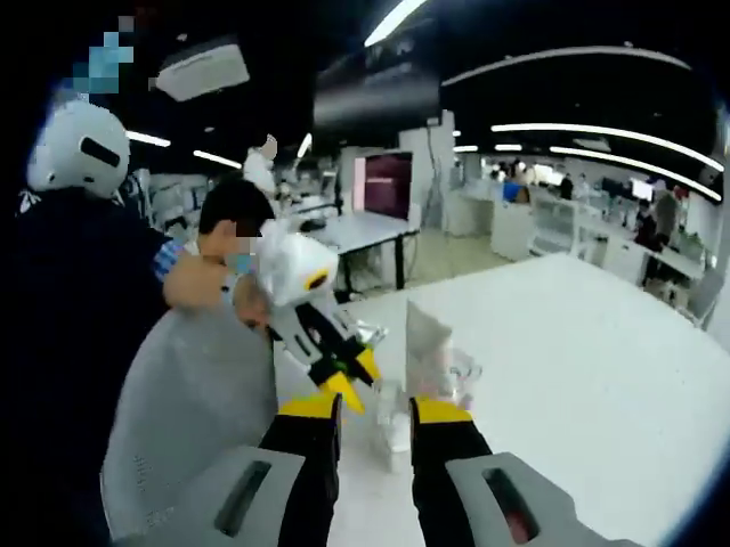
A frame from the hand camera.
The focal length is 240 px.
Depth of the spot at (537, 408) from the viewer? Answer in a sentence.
The z-distance from the camera to the spot at (537, 408) is 20.8 cm.

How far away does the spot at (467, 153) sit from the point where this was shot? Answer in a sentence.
Along the camera's viewing axis, the spot at (467, 153) is 259.4 cm out.

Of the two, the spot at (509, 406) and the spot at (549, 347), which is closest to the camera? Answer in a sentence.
In this photo, of the spot at (509, 406) and the spot at (549, 347), the one closer to the camera is the spot at (509, 406).

